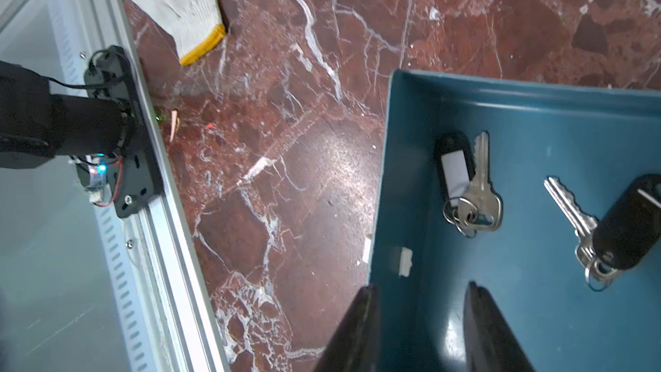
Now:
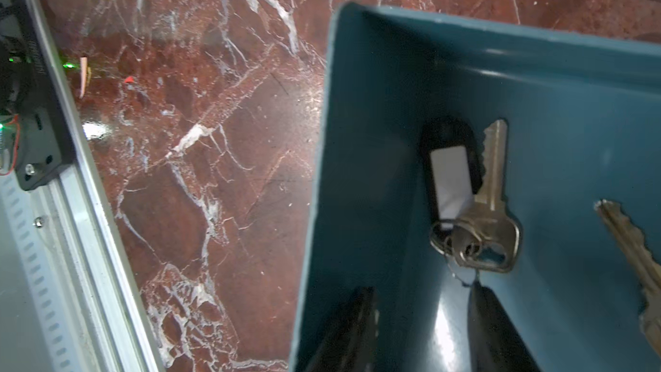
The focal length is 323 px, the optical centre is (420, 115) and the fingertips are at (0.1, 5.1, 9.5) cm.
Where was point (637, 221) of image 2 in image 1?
[569, 188]
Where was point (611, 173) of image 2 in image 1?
[555, 161]
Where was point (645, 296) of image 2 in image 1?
[578, 234]
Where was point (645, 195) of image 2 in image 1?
[576, 173]
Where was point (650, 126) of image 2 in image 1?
[573, 130]
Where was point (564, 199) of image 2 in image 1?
[526, 180]
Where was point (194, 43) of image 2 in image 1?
[262, 96]
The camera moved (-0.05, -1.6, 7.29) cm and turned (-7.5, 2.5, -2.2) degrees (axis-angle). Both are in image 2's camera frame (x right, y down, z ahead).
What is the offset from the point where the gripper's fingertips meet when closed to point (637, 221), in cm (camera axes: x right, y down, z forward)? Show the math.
In image 1: (569, 188)
Lens distortion: small
With the camera's turn undone = (569, 188) rotated by (7.5, -2.5, 2.2) degrees = (547, 149)
Parallax in x = 547 - 637 = -90 px
Pixels from centre = 547 - 420 = 127 px
Depth = (focal length × move right - pixels from centre × move ahead) / parallax = (323 × (-0.05) - 127 × 7.29) / (-90) = (-16.15 - 925.83) / (-90) = -941.98 / (-90) = 10.5 cm
Right of the camera ≈ 7.1 cm
Down from the camera ≈ 3.2 cm
From the fingertips = (right, down, depth) - fingertips = (7.1, 3.2, 10.5) - (0.1, 5.1, 9.5) = (7.0, -1.9, 1.0) cm
Between the fingers? no
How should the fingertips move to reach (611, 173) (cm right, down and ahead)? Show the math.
In image 1: (555, 161)
Lens distortion: small
With the camera's turn undone = (555, 161) rotated by (7.5, -2.5, 2.2) degrees = (536, 123)
Parallax in x = 536 - 611 = -75 px
Pixels from centre = 536 - 420 = 116 px
Depth = (focal length × move right - pixels from centre × move ahead) / parallax = (323 × (-0.05) - 116 × 7.29) / (-75) = (-16.15 - 845.64) / (-75) = -861.79 / (-75) = 11.5 cm
Right of the camera ≈ 6.8 cm
Down from the camera ≈ 1.9 cm
From the fingertips = (right, down, depth) - fingertips = (6.8, 1.9, 11.5) - (0.1, 5.1, 9.5) = (6.7, -3.2, 2.0) cm
Between the fingers? no
